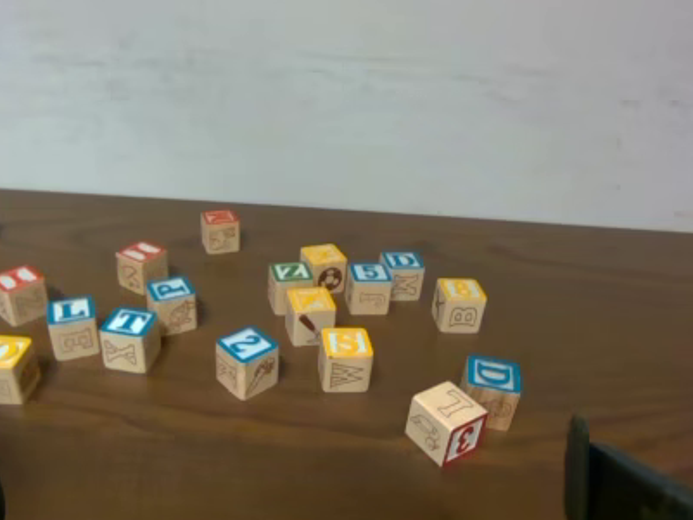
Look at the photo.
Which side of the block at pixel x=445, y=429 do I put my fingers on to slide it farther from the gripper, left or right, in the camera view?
Left
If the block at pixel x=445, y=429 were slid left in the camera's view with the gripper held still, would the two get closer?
Yes
